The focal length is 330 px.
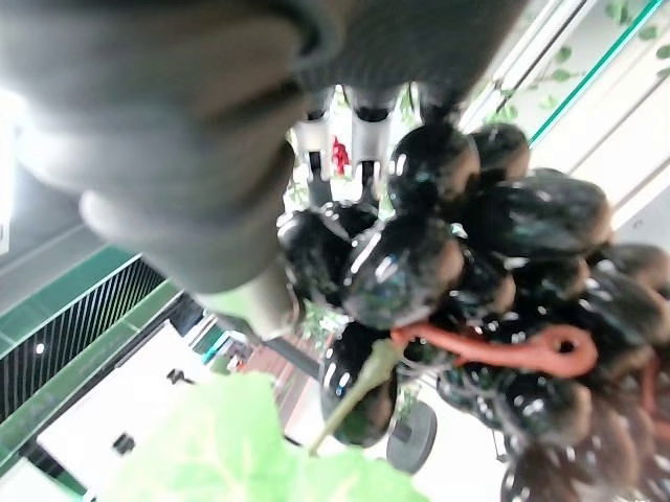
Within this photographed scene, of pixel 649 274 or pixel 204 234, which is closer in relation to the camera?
pixel 204 234

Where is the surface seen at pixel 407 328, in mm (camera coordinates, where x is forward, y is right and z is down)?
(96, 25, 18)

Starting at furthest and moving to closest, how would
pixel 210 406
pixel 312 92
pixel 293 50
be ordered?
pixel 210 406 > pixel 312 92 > pixel 293 50

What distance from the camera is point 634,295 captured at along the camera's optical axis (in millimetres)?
89

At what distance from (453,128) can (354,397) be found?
0.086 metres

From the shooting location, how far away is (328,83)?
0.236ft

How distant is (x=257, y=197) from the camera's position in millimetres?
62

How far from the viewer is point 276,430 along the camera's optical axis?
0.102 metres

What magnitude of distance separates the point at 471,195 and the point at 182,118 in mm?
83

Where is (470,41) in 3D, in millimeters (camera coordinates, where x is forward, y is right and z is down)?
(65, 30, -44)

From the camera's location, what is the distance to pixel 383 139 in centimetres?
13.9

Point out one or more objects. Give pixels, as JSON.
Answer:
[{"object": "grapes", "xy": [440, 273]}]

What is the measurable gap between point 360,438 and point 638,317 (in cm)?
8.6

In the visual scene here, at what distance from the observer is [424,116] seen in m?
0.101

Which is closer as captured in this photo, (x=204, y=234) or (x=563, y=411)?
(x=204, y=234)

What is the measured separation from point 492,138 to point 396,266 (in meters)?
0.056

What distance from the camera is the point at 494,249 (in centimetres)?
9.4

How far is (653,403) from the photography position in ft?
0.291
